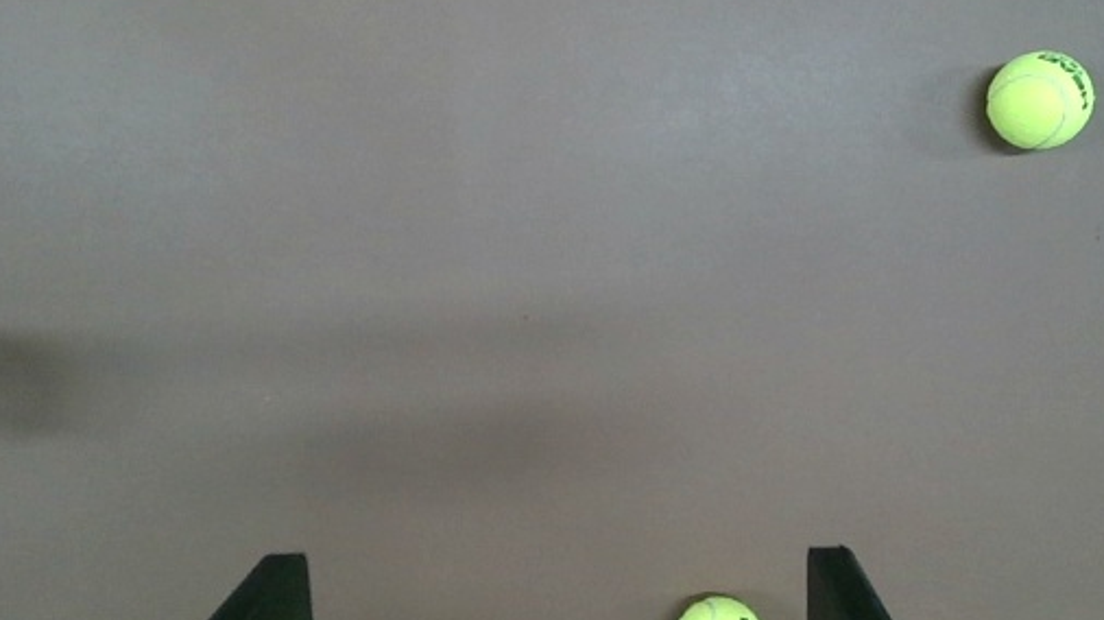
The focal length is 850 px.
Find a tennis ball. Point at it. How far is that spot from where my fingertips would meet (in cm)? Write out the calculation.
Where the fingertips would meet: pixel (559, 562), depth: about 16.4 cm
Tennis ball: pixel (1039, 92), depth: about 56.1 cm
Forward = object depth - fingertip depth = 56.1 - 16.4 = 39.7 cm
Right of the fingertips: about 29.5 cm
Down from the fingertips: about -16.8 cm
Straight-line distance = sqrt(forward^2 + right^2 + down^2) = sqrt(39.7^2 + 29.5^2 + (-16.8)^2) = 52.2 cm
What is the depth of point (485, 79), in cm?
62.4
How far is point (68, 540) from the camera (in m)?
0.660
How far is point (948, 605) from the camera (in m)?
0.651
